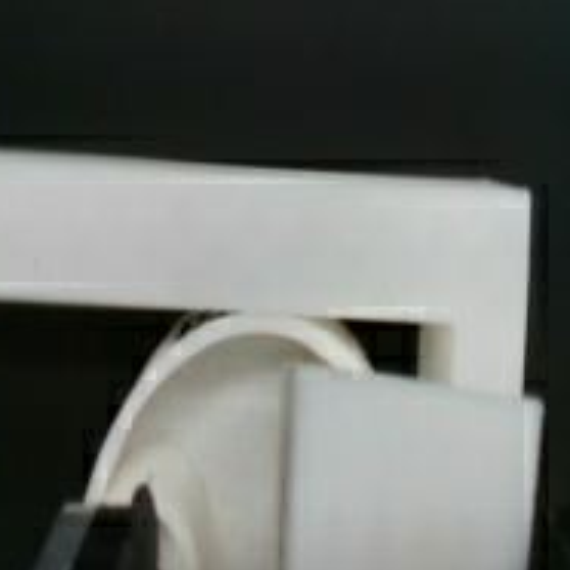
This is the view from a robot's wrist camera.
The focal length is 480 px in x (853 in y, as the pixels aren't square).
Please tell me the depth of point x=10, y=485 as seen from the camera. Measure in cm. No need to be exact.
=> ~16 centimeters
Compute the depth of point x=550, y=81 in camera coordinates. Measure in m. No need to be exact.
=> ~0.15 meters
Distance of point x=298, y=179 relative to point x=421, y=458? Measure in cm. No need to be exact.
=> ~6 centimeters
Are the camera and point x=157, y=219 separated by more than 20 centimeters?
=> nope
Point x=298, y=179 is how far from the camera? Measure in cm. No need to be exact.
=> ~12 centimeters
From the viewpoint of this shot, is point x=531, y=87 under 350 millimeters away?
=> yep
